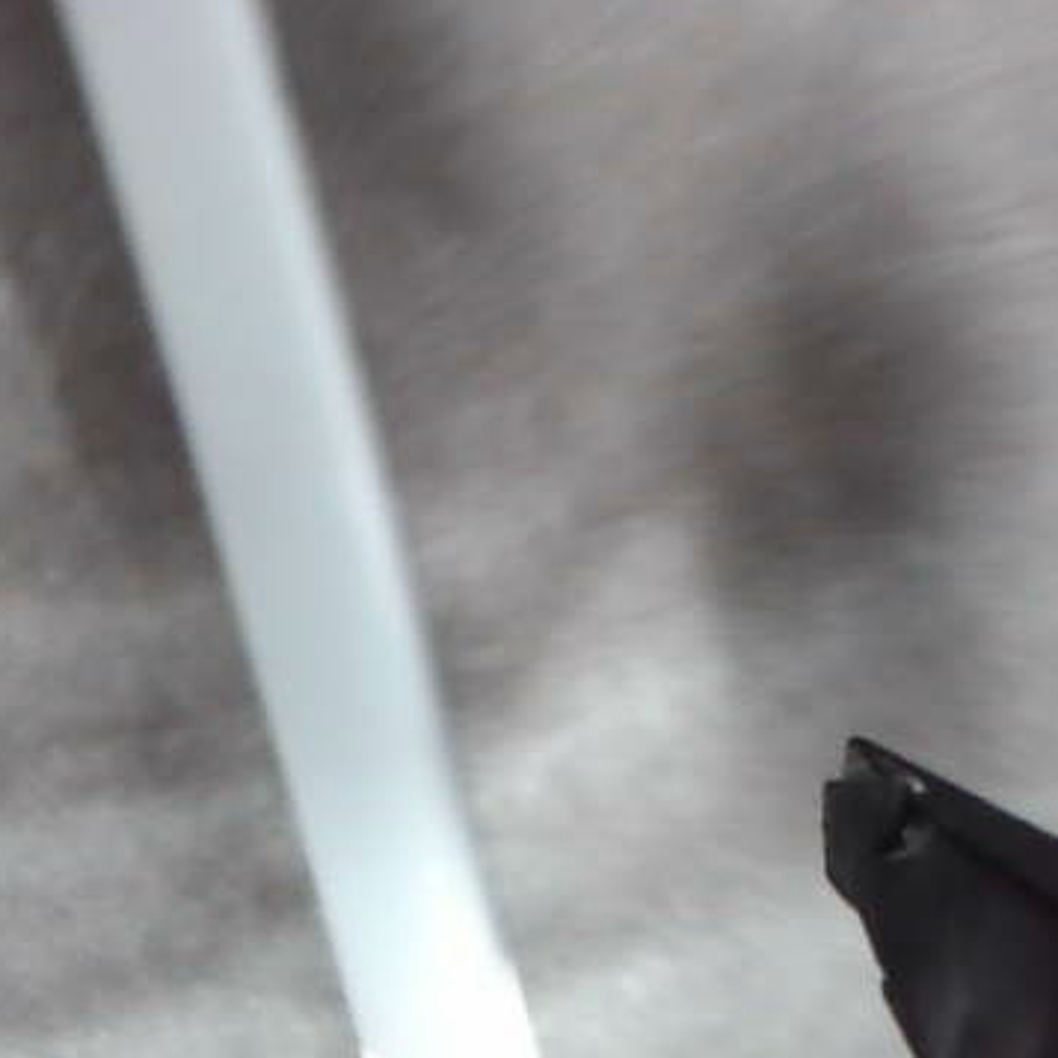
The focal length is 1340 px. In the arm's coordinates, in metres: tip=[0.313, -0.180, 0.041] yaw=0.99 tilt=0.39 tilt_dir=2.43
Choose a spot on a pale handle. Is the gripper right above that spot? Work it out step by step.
Pale handle: at (271, 517)
Going straight down, the gripper lands at: (376, 763)
Offset right in the picture ~ -0.012 m
Offset up in the picture ~ 0.027 m
Picture right, in the arm's axes = (cos(yaw), sin(yaw)) = (cos(0.99), sin(0.99)) = (0.549, 0.836)
Picture up, in the arm's axes = (-sin(yaw), cos(yaw)) = (-0.836, 0.549)
Move = offset right * picture right + offset up * picture up = -0.012 * (0.549, 0.836) + 0.027 * (-0.836, 0.549) = (-0.029, 0.005) m
New position = tip + move = (0.313, -0.180) + (-0.029, 0.005) = (0.284, -0.175) m
Length of the move = sqrt((-0.029)**2 + 0.005**2) = 0.029 m
Lined up (within 0.02 m)? 0.029 >= 0.02, so no
